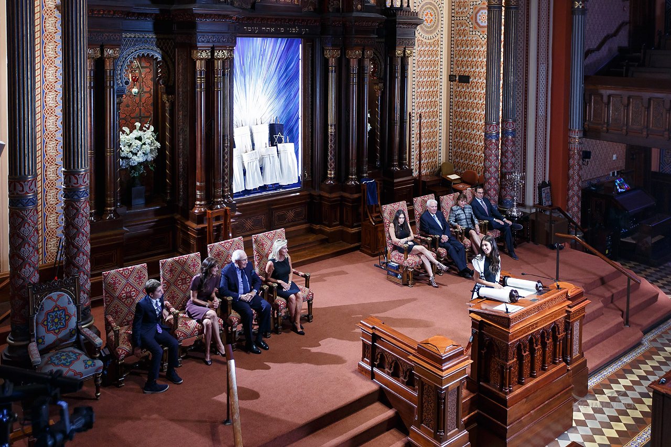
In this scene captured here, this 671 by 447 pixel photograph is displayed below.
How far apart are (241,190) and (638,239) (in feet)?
28.2

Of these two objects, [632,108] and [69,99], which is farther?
[632,108]

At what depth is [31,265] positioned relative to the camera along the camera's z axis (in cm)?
689

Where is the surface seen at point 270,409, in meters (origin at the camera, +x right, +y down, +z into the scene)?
(-0.61, 1.75, 6.78)

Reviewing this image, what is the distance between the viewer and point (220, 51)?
963 centimetres

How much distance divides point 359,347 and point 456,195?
4.40m

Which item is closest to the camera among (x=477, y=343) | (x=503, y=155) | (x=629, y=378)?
(x=477, y=343)

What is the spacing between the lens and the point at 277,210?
1142 cm

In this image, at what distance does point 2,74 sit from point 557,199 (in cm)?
948

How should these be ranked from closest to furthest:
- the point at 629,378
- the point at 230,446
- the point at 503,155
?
1. the point at 230,446
2. the point at 629,378
3. the point at 503,155

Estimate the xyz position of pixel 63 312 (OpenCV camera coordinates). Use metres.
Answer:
(-2.67, 0.88, 7.10)

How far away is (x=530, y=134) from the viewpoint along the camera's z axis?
12945 millimetres

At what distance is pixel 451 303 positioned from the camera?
9516mm

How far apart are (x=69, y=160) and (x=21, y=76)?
930mm

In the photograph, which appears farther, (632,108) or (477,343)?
(632,108)

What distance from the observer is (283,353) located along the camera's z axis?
794 cm

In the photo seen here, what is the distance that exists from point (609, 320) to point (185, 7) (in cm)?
720

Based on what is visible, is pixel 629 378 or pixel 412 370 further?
pixel 629 378

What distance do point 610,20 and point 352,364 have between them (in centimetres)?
1083

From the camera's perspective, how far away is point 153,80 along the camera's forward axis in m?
9.95

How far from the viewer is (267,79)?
35.9 ft

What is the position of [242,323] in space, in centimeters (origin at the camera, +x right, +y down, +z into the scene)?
(-101, 110, 791)

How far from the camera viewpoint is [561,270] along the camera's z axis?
1128 centimetres
